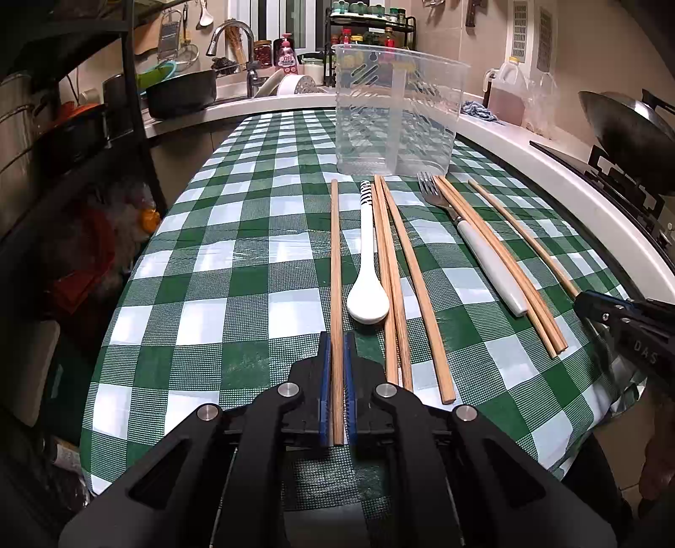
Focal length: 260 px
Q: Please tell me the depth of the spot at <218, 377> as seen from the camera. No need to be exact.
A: 114 mm.
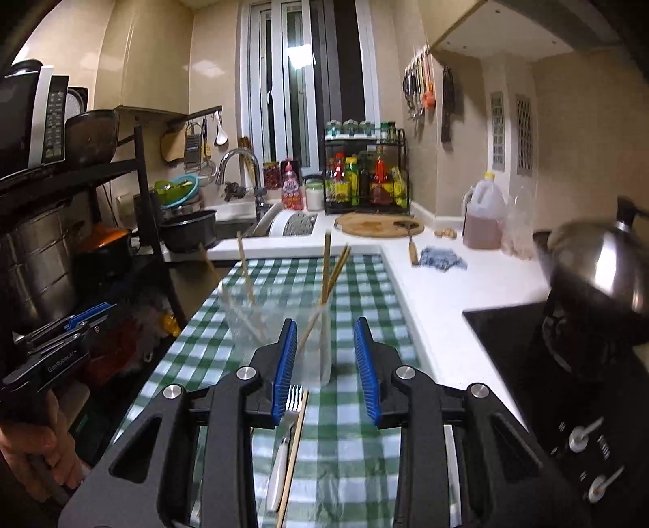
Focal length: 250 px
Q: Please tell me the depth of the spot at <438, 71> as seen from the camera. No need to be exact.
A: 606 mm.
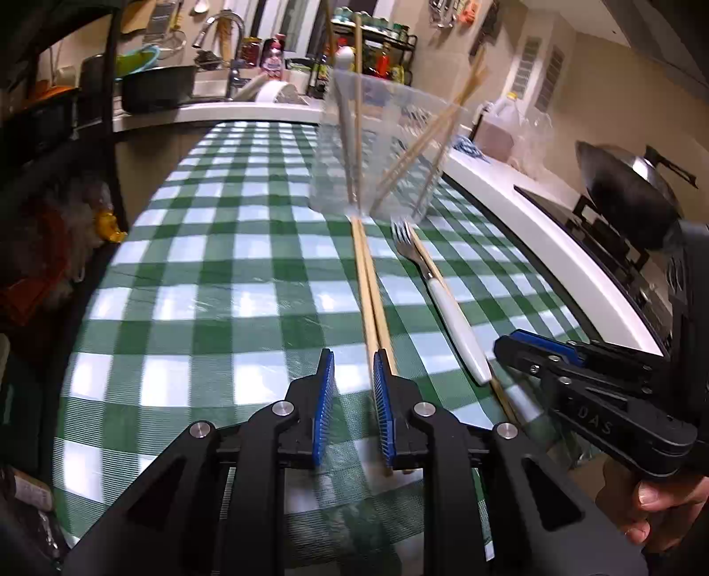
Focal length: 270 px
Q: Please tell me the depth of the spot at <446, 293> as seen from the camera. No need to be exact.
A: 217 mm.
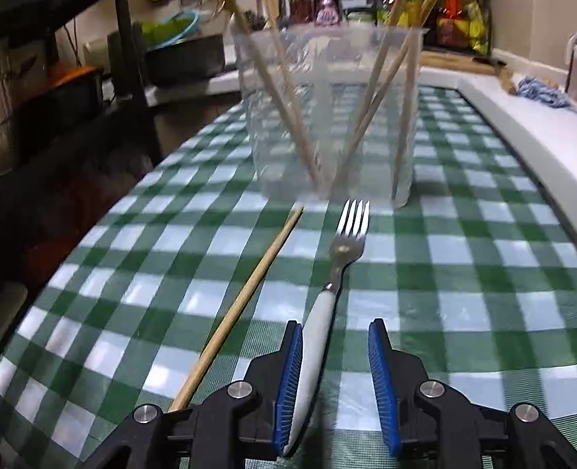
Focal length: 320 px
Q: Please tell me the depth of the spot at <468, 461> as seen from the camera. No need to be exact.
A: 46 mm.
